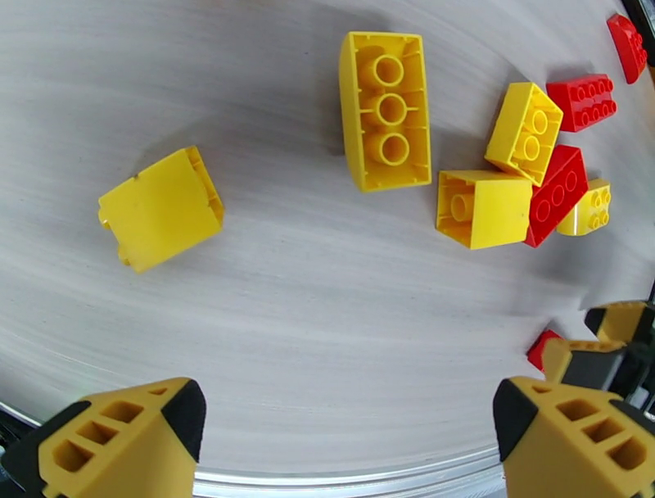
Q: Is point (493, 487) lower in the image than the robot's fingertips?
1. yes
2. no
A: 1. yes
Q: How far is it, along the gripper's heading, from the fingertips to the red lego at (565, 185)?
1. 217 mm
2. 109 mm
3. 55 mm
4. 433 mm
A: 2. 109 mm
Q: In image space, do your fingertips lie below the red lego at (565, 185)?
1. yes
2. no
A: 1. yes
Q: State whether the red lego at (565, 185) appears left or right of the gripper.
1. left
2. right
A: 2. right
